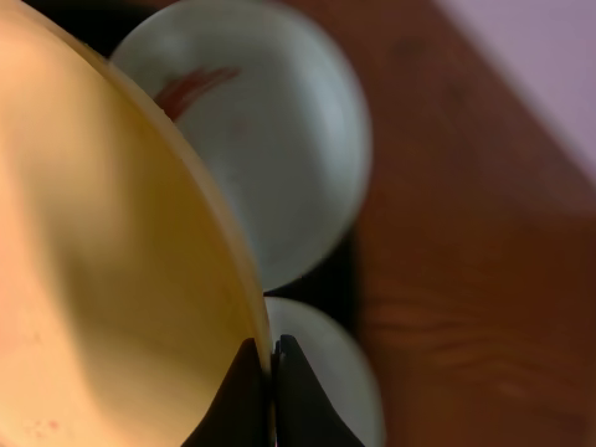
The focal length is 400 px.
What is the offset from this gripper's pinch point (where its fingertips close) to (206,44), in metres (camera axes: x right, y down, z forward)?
(-0.045, -0.142, 0.141)

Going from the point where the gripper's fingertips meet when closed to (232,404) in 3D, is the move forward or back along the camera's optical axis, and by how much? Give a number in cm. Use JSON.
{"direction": "back", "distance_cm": 2.7}

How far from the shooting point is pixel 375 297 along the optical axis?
351mm

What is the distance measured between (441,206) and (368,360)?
163 millimetres

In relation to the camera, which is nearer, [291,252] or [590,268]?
[291,252]

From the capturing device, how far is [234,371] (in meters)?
0.077

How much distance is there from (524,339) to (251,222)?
0.378 meters

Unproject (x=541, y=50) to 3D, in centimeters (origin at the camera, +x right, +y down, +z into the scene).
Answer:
(23.9, -17.1, 41.9)

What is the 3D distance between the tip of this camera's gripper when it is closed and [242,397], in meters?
0.026

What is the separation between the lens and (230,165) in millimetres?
262

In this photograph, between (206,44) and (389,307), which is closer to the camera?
(206,44)

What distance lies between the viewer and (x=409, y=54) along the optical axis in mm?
379

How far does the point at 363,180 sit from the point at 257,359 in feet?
0.912

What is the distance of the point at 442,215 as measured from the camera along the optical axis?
40.3 cm

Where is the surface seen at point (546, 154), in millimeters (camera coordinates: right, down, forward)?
(298, -83, 514)

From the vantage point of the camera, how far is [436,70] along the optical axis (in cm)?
39.9

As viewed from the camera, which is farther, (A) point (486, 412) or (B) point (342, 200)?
(A) point (486, 412)

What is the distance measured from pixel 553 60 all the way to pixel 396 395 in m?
0.362

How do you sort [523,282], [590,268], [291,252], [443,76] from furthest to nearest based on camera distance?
1. [590,268]
2. [523,282]
3. [443,76]
4. [291,252]

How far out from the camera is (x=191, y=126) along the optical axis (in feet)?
0.805

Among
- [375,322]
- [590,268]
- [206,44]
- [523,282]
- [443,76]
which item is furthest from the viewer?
[590,268]

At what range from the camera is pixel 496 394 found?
1.466 ft

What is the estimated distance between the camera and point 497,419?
0.447m

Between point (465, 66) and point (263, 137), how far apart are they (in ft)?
0.868

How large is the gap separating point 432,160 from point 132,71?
0.933 feet

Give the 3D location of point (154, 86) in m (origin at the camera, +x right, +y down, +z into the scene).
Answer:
(-0.084, -0.080, 0.227)

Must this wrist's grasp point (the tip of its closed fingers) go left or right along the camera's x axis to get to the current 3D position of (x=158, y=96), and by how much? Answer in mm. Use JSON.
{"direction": "left", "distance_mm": 73}
